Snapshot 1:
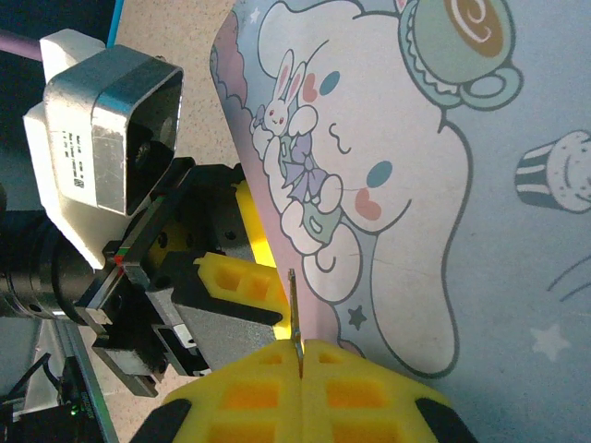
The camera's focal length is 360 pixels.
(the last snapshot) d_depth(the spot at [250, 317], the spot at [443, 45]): 40 millimeters
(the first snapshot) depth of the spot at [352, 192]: 97 millimeters
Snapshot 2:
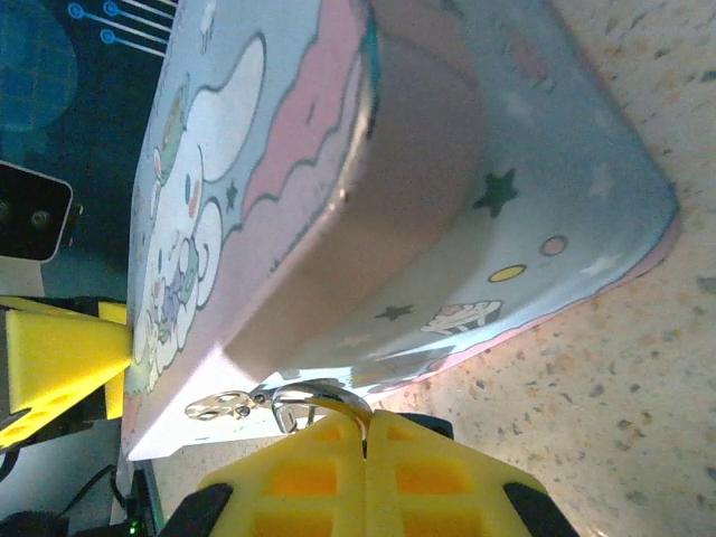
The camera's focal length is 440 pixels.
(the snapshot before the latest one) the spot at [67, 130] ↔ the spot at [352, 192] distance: 80 millimeters
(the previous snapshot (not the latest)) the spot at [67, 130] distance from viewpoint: 99 millimeters
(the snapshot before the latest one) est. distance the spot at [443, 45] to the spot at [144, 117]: 82 millimeters
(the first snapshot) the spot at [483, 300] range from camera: 71 millimeters
